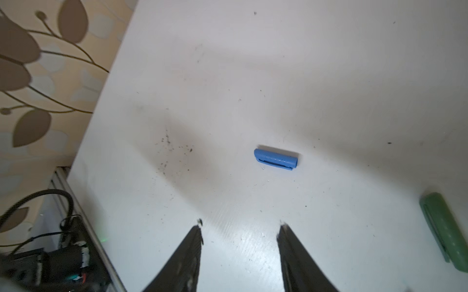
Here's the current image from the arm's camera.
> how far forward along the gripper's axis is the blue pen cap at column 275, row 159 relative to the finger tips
11.8 centimetres.
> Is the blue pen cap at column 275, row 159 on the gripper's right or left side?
Right.
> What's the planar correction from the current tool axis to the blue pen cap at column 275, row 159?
Right by 4.9 centimetres and down by 2.8 centimetres.
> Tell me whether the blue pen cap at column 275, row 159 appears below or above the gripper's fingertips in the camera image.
Above.
